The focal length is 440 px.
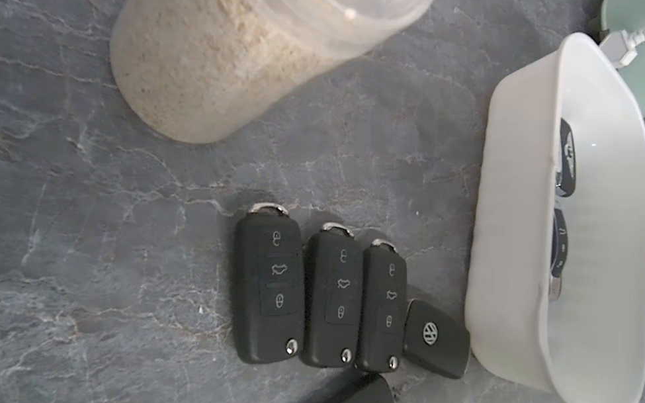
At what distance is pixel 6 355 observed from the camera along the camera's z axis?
6.16 inches

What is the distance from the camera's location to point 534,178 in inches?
10.98

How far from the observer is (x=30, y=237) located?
165mm

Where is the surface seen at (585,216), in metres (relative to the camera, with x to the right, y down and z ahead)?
(0.240, 0.014, 0.396)

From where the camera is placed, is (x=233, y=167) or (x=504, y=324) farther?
(x=504, y=324)

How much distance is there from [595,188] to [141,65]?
15.24 inches

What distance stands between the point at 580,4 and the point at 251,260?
481 millimetres

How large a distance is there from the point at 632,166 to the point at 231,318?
1.177ft

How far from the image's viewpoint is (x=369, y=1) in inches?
4.32

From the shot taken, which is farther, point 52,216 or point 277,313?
point 277,313

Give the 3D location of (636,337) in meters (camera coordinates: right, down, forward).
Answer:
(0.253, 0.103, 0.343)

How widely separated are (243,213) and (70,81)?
8.6 centimetres

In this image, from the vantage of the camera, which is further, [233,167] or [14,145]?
[233,167]

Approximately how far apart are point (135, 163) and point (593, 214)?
0.38m

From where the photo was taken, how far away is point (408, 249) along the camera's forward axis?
28.1 centimetres

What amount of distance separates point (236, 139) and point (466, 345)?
18.9cm

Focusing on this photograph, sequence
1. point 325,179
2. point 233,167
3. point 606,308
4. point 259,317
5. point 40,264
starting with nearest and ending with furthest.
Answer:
1. point 40,264
2. point 259,317
3. point 233,167
4. point 325,179
5. point 606,308

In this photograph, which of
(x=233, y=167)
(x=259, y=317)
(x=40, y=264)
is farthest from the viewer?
(x=233, y=167)

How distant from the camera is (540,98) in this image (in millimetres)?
295

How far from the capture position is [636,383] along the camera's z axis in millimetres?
320

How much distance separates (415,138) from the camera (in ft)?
0.98

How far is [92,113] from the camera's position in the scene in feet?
0.60

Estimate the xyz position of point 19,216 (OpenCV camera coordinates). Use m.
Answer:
(-0.109, 0.006, 0.164)
